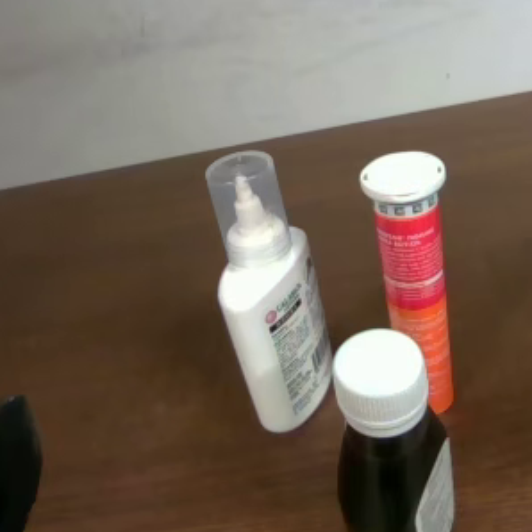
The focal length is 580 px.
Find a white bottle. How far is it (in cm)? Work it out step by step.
Pixel: (268, 286)
Edge pixels: (219, 302), (314, 278)
Size in pixels = √((314 - 219)² + (302 - 278)²) = 98 px
Actual size ≈ 4.7 cm
Depth = focal length · actual size / size in pixels = 580 · 4.7 / 98 = 27.8 cm
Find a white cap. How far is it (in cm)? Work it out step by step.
Pixel: (379, 361)
Edge pixels: (381, 329), (381, 436)
Size in pixels = 436 - 329 = 107 px
Actual size ≈ 3.4 cm
Depth = focal length · actual size / size in pixels = 580 · 3.4 / 107 = 18.4 cm
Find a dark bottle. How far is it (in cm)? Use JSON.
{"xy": [395, 468], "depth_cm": 18.4}
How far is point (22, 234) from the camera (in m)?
0.541
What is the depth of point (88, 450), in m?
0.313
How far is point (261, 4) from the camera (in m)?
0.559
